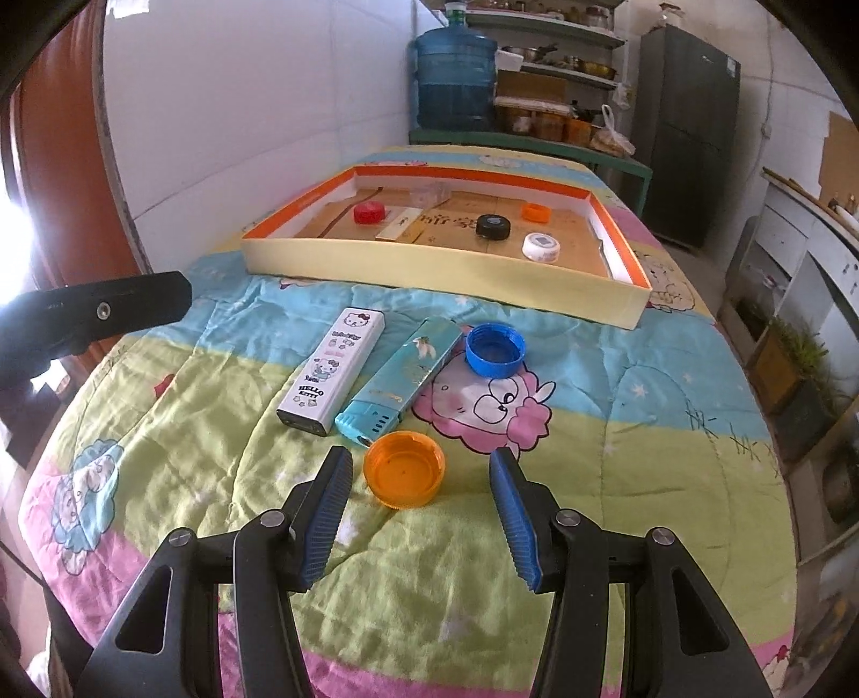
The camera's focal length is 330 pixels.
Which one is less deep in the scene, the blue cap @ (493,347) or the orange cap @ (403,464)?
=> Should be the orange cap.
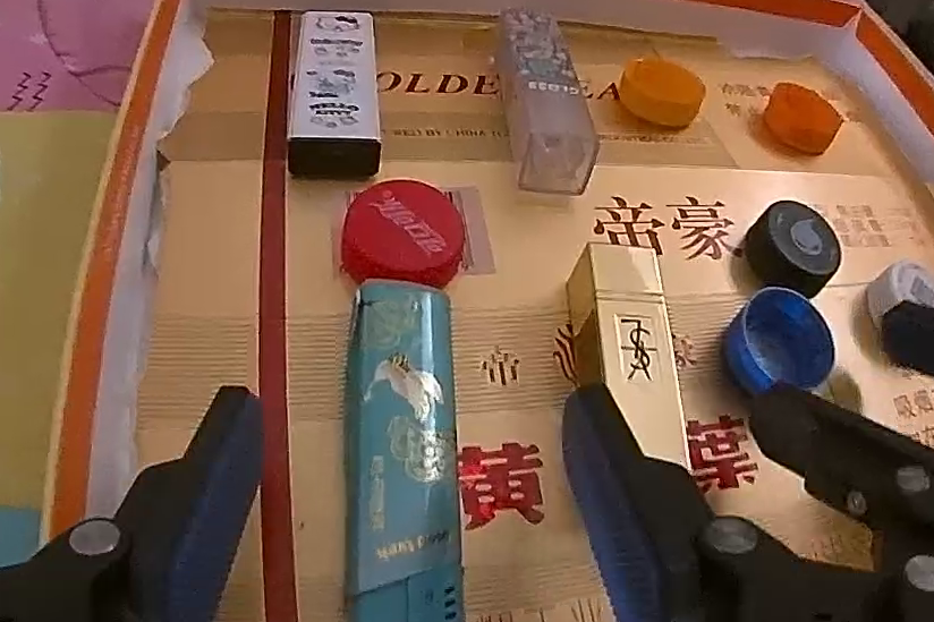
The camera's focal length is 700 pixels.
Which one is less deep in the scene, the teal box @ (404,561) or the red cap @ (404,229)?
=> Should be the teal box.
